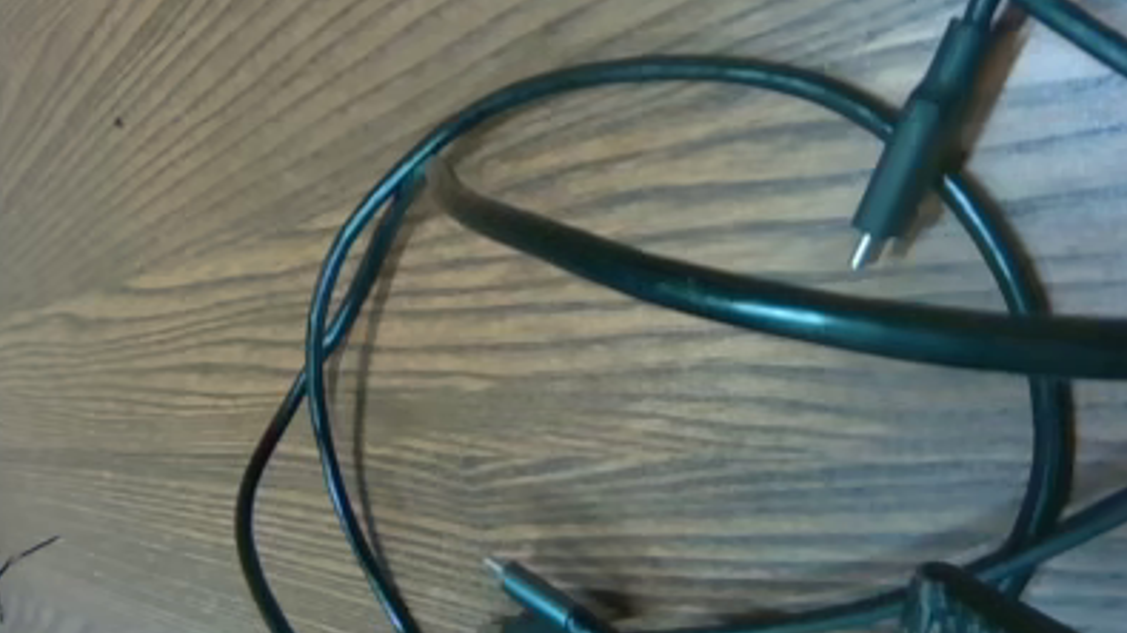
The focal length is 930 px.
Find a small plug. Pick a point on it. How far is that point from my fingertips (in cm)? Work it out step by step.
Where the fingertips would meet: at (449, 606), depth ~ 9.5 cm
Small plug: at (925, 141), depth ~ 14.0 cm
Ahead = object depth - fingertip depth = 14.0 - 9.5 = 4.5 cm
Right of the fingertips ~ 7.2 cm
Down from the fingertips ~ -5.4 cm
Distance = sqrt(ahead**2 + right**2 + down**2) = sqrt(4.5**2 + 7.2**2 + (-5.4)**2) = 10.1 cm
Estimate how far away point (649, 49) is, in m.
0.190
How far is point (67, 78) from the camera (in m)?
0.409
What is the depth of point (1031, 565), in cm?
14.2
